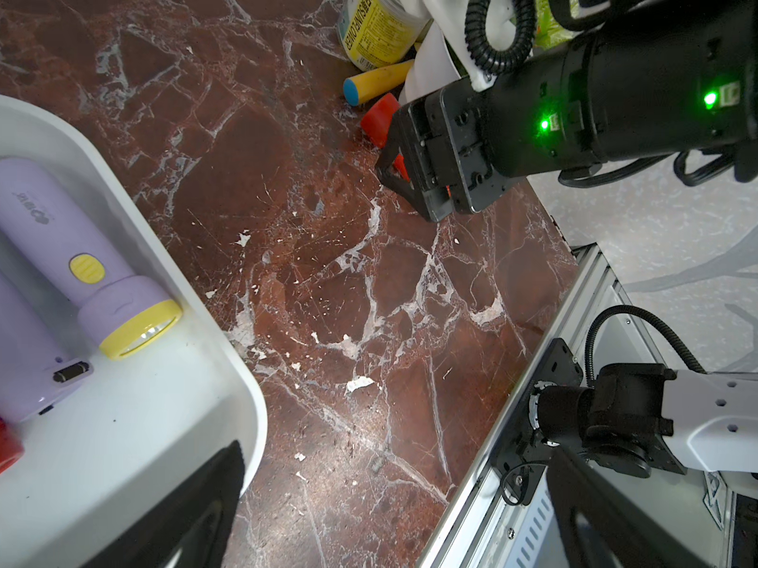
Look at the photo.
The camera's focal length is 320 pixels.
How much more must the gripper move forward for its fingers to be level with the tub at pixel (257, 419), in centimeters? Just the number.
7.6
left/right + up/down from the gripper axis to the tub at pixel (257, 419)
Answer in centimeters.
8.3 to the left / 6.9 down
